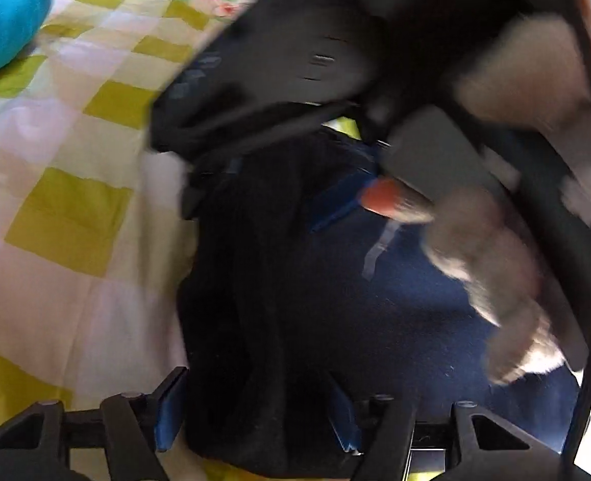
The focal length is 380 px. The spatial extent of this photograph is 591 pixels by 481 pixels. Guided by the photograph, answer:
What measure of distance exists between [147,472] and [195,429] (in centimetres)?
7.4

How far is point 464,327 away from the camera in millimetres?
201

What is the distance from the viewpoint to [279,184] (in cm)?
20.6

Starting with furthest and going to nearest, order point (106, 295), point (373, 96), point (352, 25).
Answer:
1. point (106, 295)
2. point (373, 96)
3. point (352, 25)

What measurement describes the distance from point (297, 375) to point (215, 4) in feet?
1.553

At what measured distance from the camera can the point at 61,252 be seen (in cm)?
14.8

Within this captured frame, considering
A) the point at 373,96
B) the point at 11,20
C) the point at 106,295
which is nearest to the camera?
the point at 373,96

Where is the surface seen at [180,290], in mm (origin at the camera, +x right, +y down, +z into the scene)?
(-53, 22, 168)

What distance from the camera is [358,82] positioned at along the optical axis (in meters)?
0.116

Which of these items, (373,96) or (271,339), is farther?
(271,339)

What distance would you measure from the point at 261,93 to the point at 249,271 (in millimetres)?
83

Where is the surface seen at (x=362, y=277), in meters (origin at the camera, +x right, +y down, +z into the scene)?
(0.035, 0.019, 0.197)

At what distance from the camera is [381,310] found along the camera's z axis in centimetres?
18.9

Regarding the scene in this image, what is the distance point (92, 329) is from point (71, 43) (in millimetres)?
264

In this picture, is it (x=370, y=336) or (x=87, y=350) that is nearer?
(x=87, y=350)

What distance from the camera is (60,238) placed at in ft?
0.500

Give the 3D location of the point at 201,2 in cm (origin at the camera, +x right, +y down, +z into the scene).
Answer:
(-11.2, -31.3, 41.4)

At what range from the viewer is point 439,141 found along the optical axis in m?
0.105

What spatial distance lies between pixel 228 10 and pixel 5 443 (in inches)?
20.26

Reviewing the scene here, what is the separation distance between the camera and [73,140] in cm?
19.0

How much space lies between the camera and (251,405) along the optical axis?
136 mm

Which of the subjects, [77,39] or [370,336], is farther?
[77,39]

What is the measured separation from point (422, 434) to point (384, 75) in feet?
0.350
